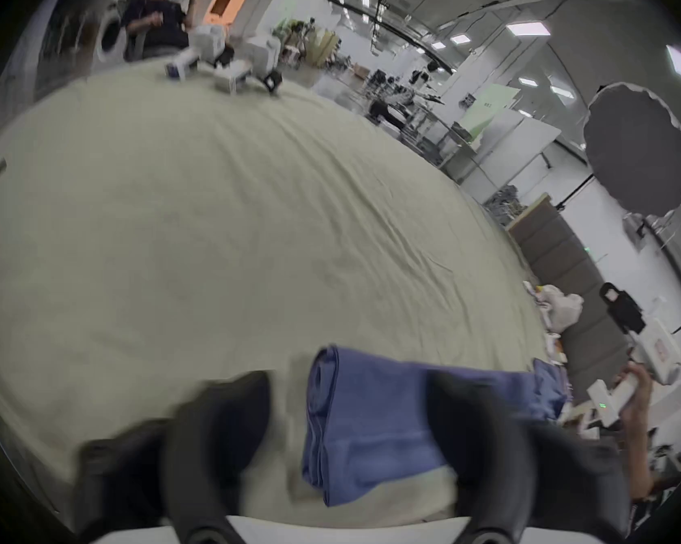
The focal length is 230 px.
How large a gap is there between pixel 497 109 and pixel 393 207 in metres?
4.016

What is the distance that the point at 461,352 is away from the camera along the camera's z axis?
28.3cm

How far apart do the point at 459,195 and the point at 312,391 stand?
1018mm

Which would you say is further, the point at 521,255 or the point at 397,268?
the point at 521,255

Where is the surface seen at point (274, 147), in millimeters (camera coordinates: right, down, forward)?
(-109, -204, 333)

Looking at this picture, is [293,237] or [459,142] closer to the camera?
[293,237]

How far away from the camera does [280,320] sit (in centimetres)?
18.0

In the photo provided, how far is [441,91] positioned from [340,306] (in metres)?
6.122

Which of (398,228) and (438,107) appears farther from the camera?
(438,107)

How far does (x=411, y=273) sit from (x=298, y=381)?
226mm

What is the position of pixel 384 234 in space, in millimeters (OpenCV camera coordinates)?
(67, -57, 341)

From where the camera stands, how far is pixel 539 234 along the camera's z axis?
0.973m

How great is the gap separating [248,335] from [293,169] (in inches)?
10.01

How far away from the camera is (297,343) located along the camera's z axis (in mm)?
176

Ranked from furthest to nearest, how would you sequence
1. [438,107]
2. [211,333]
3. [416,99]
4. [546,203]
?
[438,107] → [416,99] → [546,203] → [211,333]

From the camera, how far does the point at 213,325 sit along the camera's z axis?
5.84 inches

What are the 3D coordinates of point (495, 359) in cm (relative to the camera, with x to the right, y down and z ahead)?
(27.0, 15.5, 32.5)

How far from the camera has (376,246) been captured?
31.0 cm

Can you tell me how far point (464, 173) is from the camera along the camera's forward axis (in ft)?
10.388

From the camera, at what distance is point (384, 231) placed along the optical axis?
1.136ft

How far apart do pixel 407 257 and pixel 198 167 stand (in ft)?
1.029

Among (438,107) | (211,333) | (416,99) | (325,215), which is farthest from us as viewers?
(438,107)

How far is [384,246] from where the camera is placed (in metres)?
0.320
